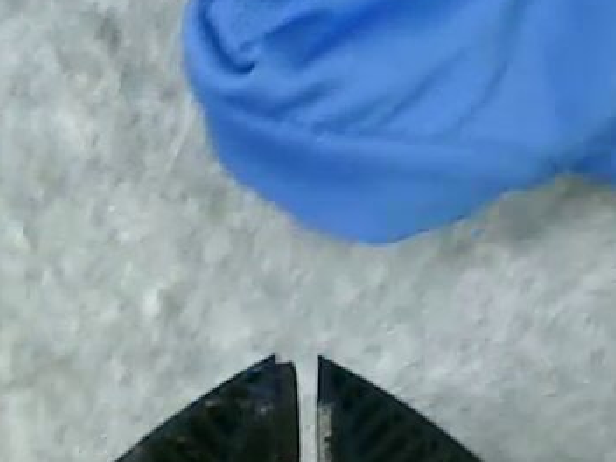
Prompt: distance camera the spot at [478, 399]
No need to be exact.
Response: 8 inches

Prompt: distance camera the spot at [147, 294]
No need to be exact.
Response: 8 inches

Prompt: distance camera the spot at [146, 235]
No need to be exact.
Response: 7 inches

Prompt: distance camera the spot at [511, 135]
No need to be exact.
Response: 6 inches

Prompt: distance camera the spot at [163, 139]
No need to be exact.
Response: 7 inches

Prompt: distance camera the spot at [548, 160]
No need to be exact.
Response: 6 inches

Prompt: Estimate depth: the spot at [72, 245]. No need to be exact.
Response: 7 inches

Prompt: If you stretched a string from the spot at [163, 139] straight to the spot at [511, 135], how long would it be? No need to be exact.
Response: 3 inches

